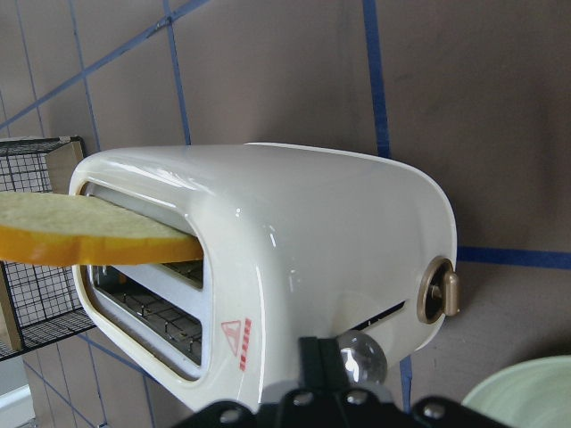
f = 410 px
Taking the toaster near (x=339, y=233) as the reference, pixel (x=550, y=343) is farther away by 0.064 m.
The range from the camera to the silver lever knob near (x=360, y=357) is 0.157 m.
Measured point to point, the toaster near (x=339, y=233) and the silver lever knob near (x=360, y=357) are 0.052 m apart.
Seen from the camera, pixel (x=388, y=174) lies at a depth of 0.231 m.
In the comparison between pixel (x=516, y=159) and pixel (x=275, y=144), the closer to the camera is pixel (x=516, y=159).
